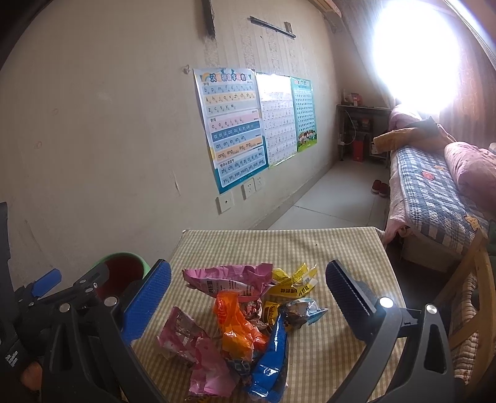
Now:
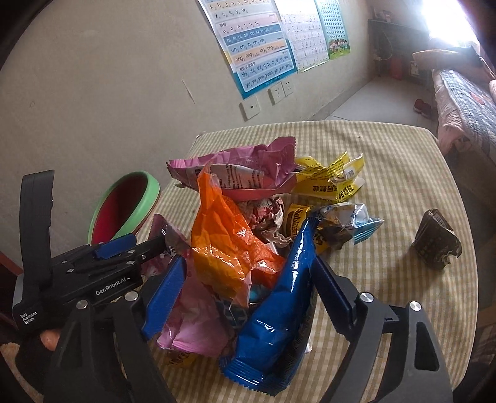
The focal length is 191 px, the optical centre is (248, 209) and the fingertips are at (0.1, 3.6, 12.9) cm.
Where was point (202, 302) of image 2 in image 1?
[217, 364]
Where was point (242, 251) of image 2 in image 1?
[247, 333]
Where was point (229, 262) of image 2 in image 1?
[242, 338]
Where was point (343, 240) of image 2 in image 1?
[301, 323]
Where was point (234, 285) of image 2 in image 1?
[244, 350]
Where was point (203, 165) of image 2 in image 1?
[210, 277]
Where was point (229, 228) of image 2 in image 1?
[241, 322]
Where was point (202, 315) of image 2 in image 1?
[218, 372]
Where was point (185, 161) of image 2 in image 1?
[196, 271]
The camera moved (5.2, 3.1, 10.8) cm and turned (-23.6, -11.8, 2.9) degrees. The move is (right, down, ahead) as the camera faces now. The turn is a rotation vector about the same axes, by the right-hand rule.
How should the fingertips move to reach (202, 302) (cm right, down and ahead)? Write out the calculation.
Match in image 1: (217, 364)
Lens distortion: noticeable, but triangulation still works here
Corrected for the turn = (217, 364) rotated by (23.6, 11.8, -2.9) degrees = (264, 261)
Parallax in x = 264 - 202 = 62 px
Pixels from centre = 264 - 248 = 16 px
Depth = (focal length * move right - pixels from centre * move ahead) / parallax = (191 * 5.2 - 16 * 10.8) / 62 = (993.2 - 172.8) / 62 = 820.4 / 62 = 13.2 cm
Right of the camera ≈ -3.5 cm
Down from the camera ≈ 7.2 cm
From the fingertips = (right, down, depth) - fingertips = (-3.5, 7.2, 13.2) - (0.1, 3.6, 12.9) = (-3.6, 3.6, 0.3) cm
Between the fingers? no
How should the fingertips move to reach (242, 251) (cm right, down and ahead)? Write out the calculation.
Match in image 1: (247, 333)
Lens distortion: noticeable, but triangulation still works here
Corrected for the turn = (247, 333) rotated by (23.6, 11.8, -2.9) degrees = (288, 241)
Parallax in x = 288 - 242 = 46 px
Pixels from centre = 288 - 248 = 40 px
Depth = (focal length * move right - pixels from centre * move ahead) / parallax = (191 * 5.2 - 40 * 10.8) / 46 = (993.2 - 432) / 46 = 561.2 / 46 = 12.2 cm
Right of the camera = (x - centre x) * depth / focal length = (242 - 248) * 12.2 / 191 = -0.4 cm
Down from the camera = (y - centre y) * depth / focal length = (251 - 209) * 12.2 / 191 = 2.7 cm
From the fingertips = (right, down, depth) - fingertips = (-0.4, 2.7, 12.2) - (0.1, 3.6, 12.9) = (-0.5, -0.9, -0.7) cm
Between the fingers? maybe
